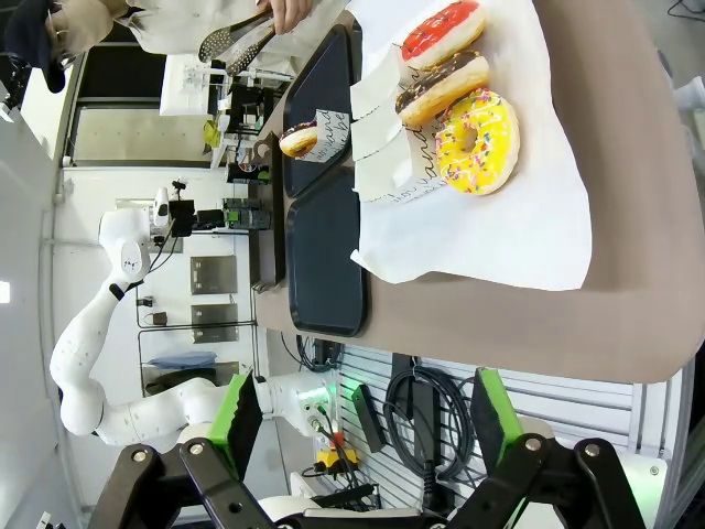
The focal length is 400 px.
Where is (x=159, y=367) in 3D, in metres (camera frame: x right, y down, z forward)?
(-1.940, 0.951, 3.595)

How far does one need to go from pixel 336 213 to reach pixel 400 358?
0.979 feet

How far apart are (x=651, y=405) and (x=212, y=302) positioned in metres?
3.931

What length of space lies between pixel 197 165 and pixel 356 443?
358.9cm

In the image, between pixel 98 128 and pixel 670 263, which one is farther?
pixel 98 128

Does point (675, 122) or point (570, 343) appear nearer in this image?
point (675, 122)

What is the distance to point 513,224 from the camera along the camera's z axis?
29.6cm

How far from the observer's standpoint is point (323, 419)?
100.4 cm

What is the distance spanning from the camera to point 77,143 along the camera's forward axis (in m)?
3.205

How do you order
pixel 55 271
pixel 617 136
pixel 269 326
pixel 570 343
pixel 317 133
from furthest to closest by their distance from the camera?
1. pixel 55 271
2. pixel 269 326
3. pixel 317 133
4. pixel 570 343
5. pixel 617 136

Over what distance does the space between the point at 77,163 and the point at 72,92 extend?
2.489 ft

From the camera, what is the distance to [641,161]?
218mm

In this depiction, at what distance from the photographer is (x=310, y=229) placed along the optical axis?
2.439 ft

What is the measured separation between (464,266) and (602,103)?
176mm

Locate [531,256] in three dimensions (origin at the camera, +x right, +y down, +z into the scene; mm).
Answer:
(130, -12, 272)

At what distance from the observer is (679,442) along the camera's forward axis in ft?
0.916

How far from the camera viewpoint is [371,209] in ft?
1.596

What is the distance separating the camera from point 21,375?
238.0 cm

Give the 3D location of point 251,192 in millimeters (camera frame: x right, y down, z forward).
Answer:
(-302, -238, 1147)

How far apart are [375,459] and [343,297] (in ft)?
1.461

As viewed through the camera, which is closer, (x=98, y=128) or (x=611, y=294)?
(x=611, y=294)

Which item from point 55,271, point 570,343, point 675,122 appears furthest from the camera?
point 55,271

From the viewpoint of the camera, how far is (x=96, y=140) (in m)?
3.288
